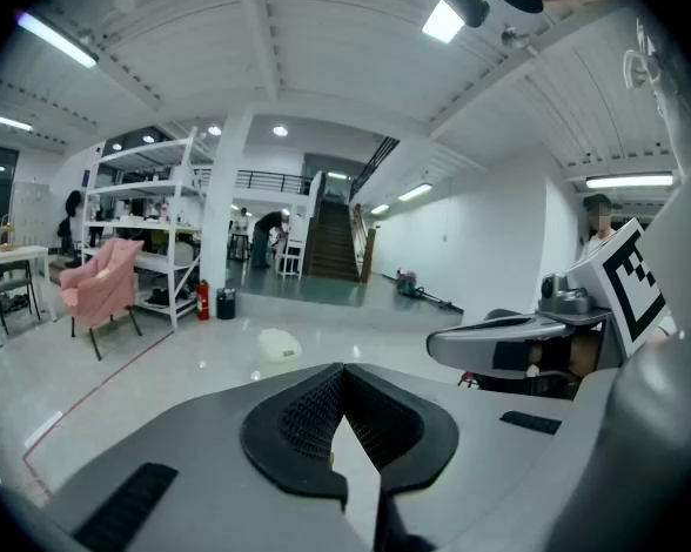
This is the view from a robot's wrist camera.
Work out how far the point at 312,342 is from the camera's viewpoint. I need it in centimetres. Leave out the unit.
172.4
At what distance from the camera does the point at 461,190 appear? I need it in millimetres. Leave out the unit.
2795
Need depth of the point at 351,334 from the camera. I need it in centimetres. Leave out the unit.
205.5
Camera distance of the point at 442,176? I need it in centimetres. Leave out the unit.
310.7
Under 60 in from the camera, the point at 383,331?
No.
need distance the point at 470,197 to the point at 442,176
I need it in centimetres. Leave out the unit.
87.5
